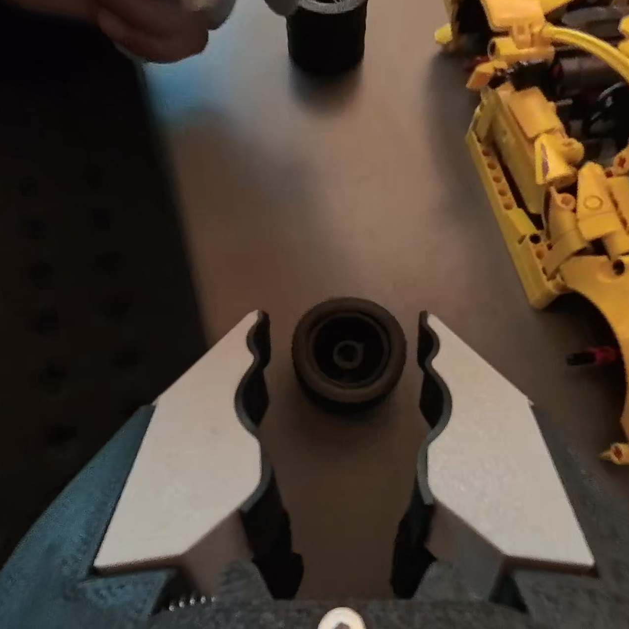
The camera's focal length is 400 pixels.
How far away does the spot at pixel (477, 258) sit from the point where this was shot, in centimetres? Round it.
19
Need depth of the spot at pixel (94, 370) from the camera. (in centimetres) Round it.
15
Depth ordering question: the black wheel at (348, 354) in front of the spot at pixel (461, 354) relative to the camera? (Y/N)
N
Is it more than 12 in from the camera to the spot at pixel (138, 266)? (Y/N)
N
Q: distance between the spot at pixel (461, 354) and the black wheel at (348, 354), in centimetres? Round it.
6
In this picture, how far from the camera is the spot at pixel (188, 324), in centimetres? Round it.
16
